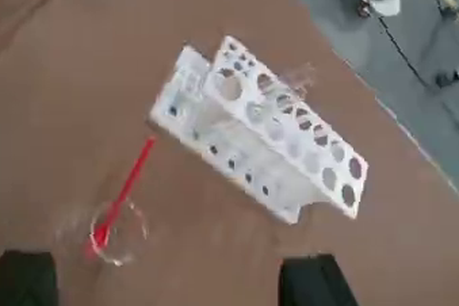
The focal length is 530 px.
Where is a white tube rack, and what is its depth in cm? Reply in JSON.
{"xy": [230, 110], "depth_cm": 47.4}
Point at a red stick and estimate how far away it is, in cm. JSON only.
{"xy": [100, 234], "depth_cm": 46.5}
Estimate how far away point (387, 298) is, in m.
0.685
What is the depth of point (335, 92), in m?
0.729
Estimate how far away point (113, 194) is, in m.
0.485
